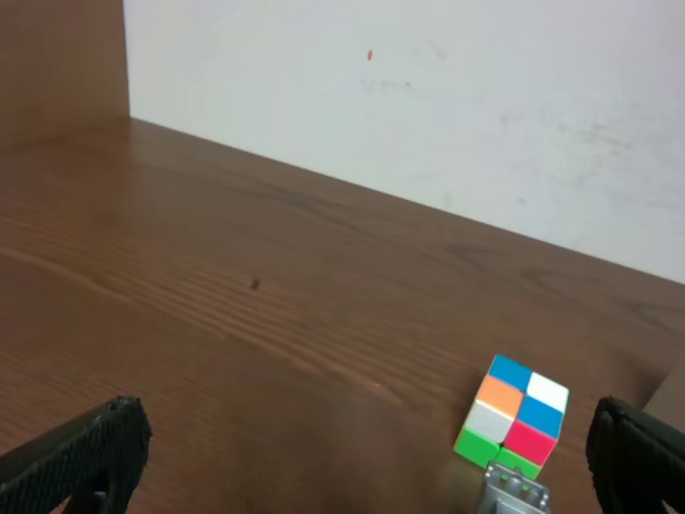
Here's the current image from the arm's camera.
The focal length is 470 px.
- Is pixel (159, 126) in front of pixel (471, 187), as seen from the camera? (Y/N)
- N.
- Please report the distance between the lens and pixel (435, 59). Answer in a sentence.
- Seen from the camera, pixel (435, 59) lies at a depth of 0.529 m.
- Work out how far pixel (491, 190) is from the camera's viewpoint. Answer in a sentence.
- The distance between the camera and pixel (491, 190) comes out to 0.578 m.
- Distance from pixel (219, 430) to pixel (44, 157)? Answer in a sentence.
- The actual distance between pixel (44, 157) and pixel (219, 430) is close to 0.444 m.
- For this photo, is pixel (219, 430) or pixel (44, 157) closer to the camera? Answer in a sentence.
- Of pixel (219, 430) and pixel (44, 157), the shallower in depth is pixel (219, 430).
